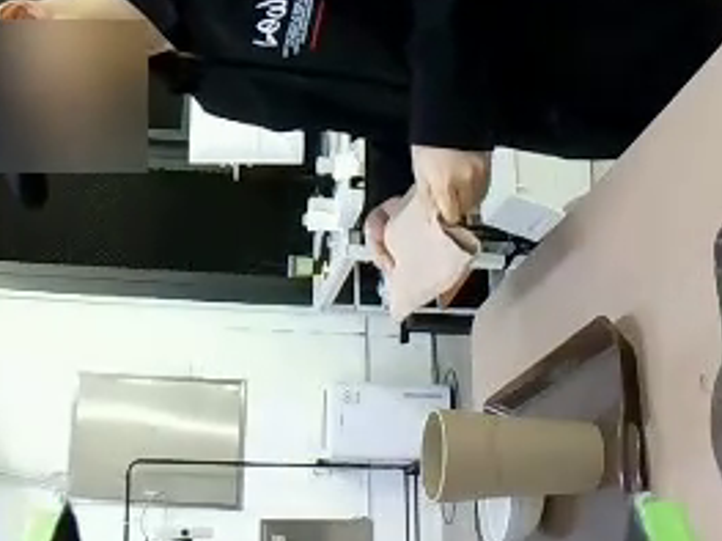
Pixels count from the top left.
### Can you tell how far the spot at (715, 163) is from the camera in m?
0.73 meters

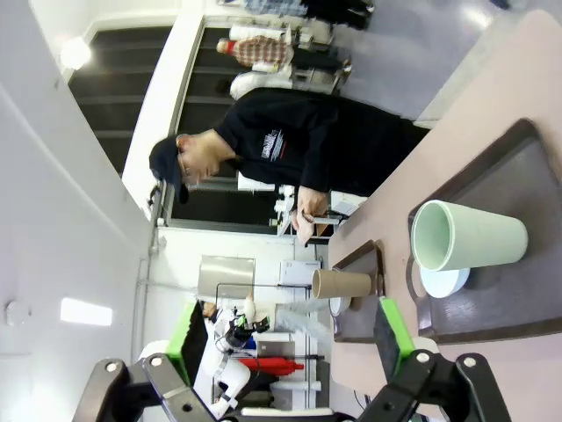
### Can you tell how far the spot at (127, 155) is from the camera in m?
3.70 meters

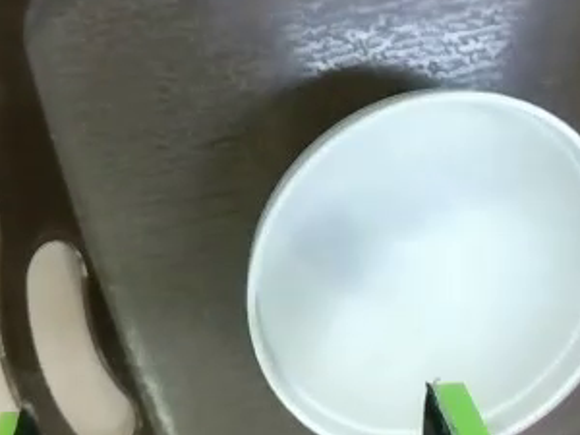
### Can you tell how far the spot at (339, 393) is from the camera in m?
0.22 meters

